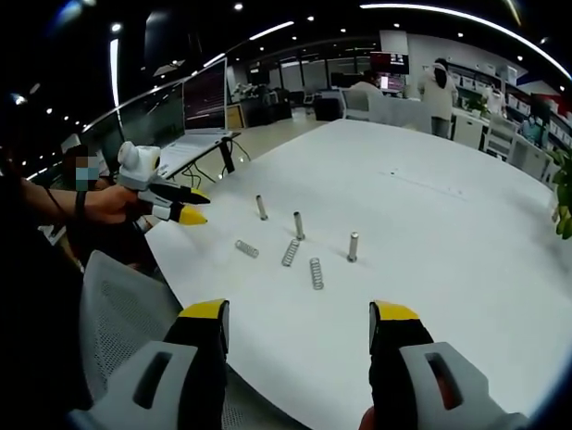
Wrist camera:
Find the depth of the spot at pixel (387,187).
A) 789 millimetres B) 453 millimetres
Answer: B
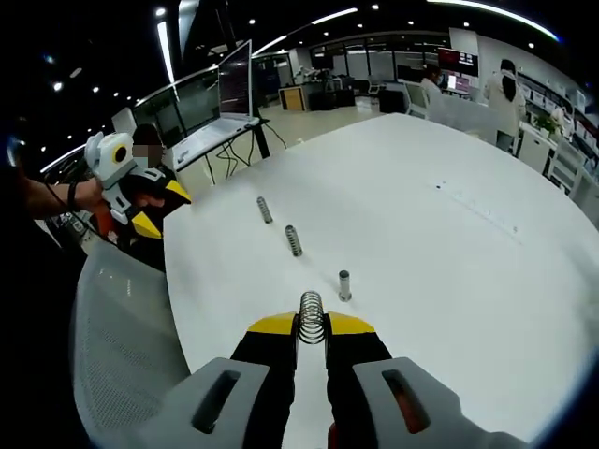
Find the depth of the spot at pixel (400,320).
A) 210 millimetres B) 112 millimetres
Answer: A
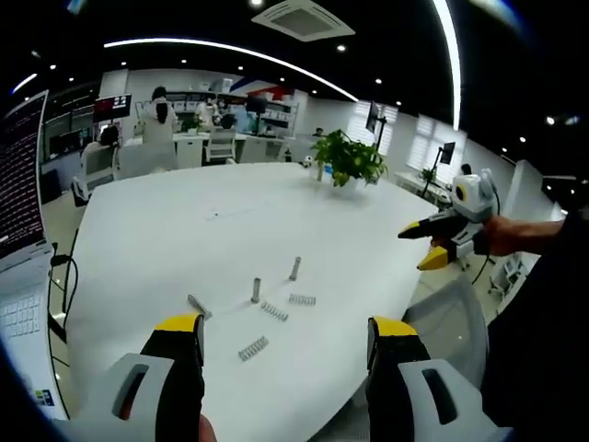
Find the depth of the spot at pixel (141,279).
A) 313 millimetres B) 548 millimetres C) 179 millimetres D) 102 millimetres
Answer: A
